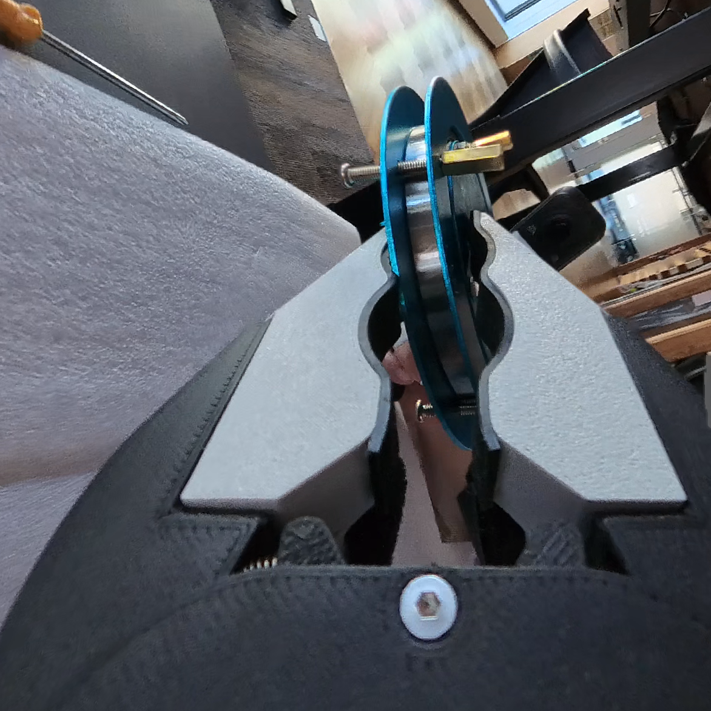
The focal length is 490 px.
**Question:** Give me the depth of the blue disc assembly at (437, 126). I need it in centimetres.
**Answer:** 11.8 cm

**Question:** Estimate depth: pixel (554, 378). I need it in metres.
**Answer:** 0.079 m

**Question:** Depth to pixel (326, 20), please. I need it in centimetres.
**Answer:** 212.4 cm

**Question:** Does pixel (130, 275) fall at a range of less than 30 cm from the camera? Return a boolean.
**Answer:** true

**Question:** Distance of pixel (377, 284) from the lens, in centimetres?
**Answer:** 10.4 cm

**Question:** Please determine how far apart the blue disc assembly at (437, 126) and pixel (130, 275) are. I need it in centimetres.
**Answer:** 16.5 cm

